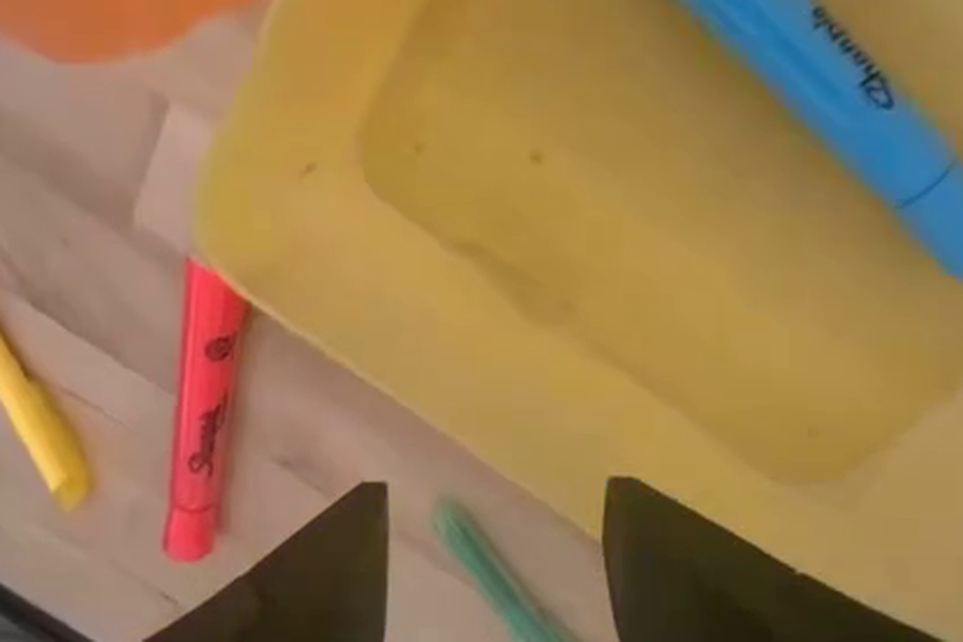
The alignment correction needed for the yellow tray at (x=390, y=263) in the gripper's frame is 0.9in to the left and 0.5in up.
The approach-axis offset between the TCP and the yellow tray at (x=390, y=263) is 4.8in.
